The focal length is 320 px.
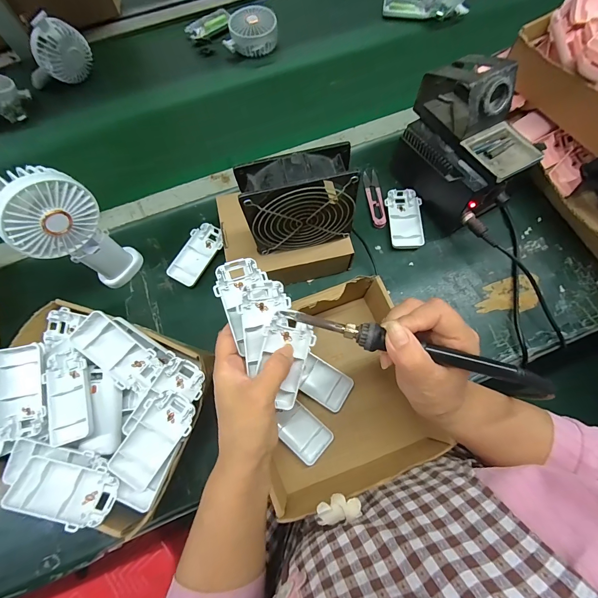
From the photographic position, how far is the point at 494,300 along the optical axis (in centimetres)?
43.4

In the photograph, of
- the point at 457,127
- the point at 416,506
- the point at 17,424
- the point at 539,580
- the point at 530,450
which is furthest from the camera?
the point at 457,127

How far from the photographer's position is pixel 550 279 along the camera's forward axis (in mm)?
443

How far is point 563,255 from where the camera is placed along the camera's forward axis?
0.455 meters

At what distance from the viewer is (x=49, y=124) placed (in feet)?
2.051

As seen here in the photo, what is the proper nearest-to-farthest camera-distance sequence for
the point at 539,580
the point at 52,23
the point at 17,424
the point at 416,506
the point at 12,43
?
the point at 539,580 → the point at 416,506 → the point at 17,424 → the point at 52,23 → the point at 12,43

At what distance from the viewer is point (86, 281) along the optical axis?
436 mm

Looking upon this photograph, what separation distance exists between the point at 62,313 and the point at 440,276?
1.613 feet

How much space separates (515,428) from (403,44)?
29.52 inches

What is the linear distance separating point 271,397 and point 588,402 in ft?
4.550

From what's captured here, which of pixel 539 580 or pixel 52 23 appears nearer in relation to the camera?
pixel 539 580

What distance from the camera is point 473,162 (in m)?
0.388

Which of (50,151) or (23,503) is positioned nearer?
(23,503)

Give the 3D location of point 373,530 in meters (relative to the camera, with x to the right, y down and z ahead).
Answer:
(0.059, 0.183, 0.252)

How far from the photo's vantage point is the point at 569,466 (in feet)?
0.939

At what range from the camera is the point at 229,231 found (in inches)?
16.43

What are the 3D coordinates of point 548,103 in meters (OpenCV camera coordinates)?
(0.372, -0.292, 0.474)

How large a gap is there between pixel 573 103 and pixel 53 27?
80.8cm

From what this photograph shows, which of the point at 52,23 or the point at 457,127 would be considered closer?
the point at 457,127

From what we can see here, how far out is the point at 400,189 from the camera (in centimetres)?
49.8

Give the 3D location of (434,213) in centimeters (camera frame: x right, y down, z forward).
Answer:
(20.2, -12.8, 47.4)

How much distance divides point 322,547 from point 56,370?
1.050 ft

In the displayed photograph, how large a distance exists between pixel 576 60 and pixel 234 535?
26.61 inches
